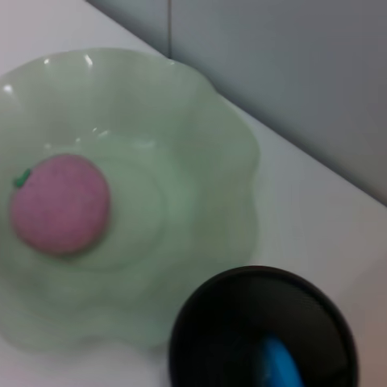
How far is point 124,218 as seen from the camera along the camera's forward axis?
0.354m

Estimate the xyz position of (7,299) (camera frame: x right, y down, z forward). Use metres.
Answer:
(-0.109, 0.062, 0.284)

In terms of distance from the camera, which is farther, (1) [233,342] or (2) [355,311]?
(2) [355,311]

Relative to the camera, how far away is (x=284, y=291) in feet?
0.782

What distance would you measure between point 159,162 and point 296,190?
0.106m

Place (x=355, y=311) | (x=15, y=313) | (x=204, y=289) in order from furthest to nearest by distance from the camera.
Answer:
(x=355, y=311) > (x=15, y=313) > (x=204, y=289)

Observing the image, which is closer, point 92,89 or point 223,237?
point 223,237

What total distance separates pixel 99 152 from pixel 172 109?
0.221 ft

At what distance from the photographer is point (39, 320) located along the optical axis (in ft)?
0.957

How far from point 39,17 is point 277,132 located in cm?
24.2

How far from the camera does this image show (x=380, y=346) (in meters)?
0.322

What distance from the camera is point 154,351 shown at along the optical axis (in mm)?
312

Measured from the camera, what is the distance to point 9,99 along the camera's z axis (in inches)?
13.61

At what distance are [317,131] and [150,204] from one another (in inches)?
5.44

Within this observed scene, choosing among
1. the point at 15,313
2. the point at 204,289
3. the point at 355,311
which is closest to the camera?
the point at 204,289

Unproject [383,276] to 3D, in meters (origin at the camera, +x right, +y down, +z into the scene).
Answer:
(0.131, 0.057, 0.344)

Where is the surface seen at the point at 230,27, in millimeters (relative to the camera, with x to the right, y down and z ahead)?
(27, -123, 365)

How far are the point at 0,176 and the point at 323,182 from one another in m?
0.238

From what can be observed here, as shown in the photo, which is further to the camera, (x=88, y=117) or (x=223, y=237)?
(x=88, y=117)

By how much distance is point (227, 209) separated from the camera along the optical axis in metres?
0.327

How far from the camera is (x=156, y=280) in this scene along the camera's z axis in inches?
12.99

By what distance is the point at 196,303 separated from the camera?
0.226 meters

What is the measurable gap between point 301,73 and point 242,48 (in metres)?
0.052
